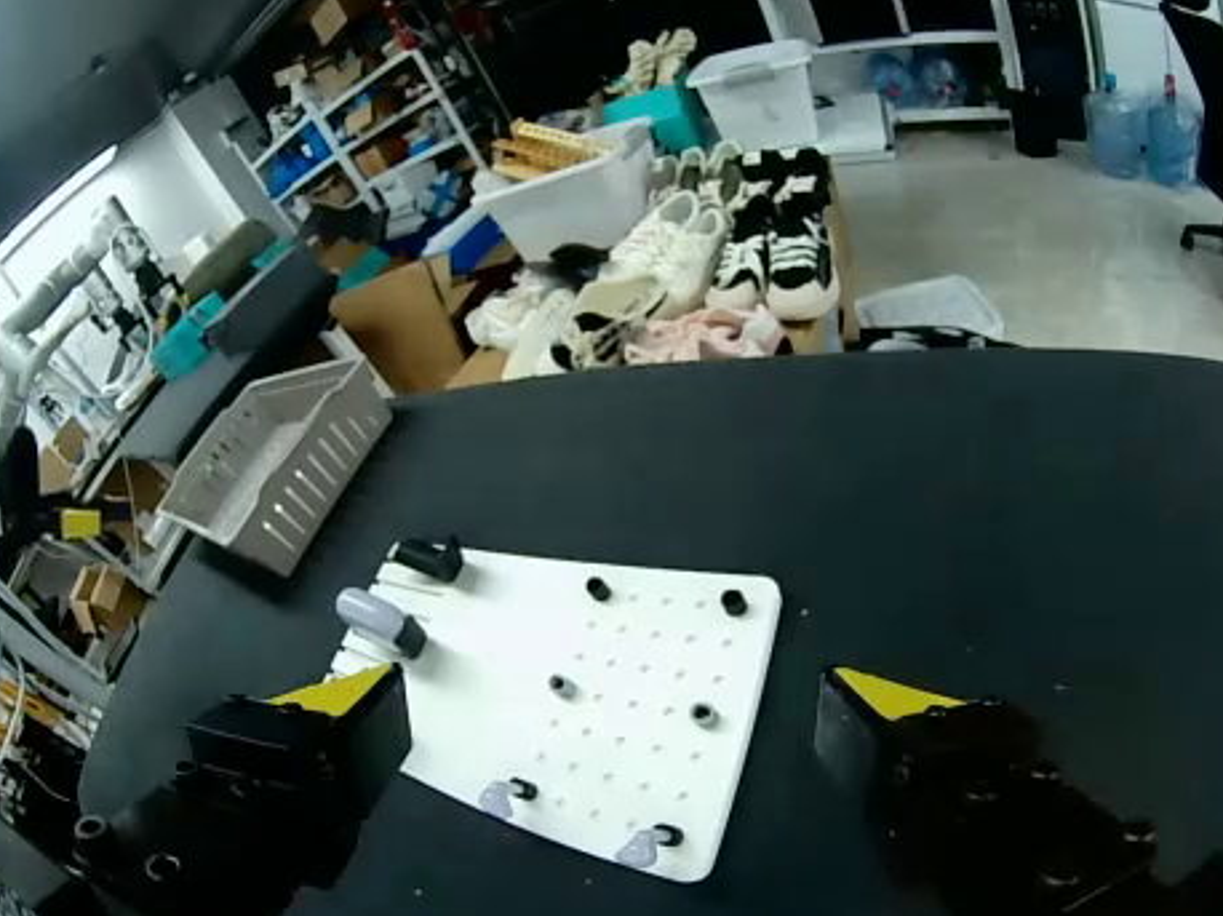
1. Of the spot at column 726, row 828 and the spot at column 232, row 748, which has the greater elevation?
The spot at column 232, row 748.
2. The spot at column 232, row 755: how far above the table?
22.1 centimeters.
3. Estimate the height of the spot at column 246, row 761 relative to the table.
22.0 centimeters.
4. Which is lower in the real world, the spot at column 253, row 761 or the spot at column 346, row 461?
The spot at column 346, row 461.
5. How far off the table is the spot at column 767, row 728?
0.0 centimeters.
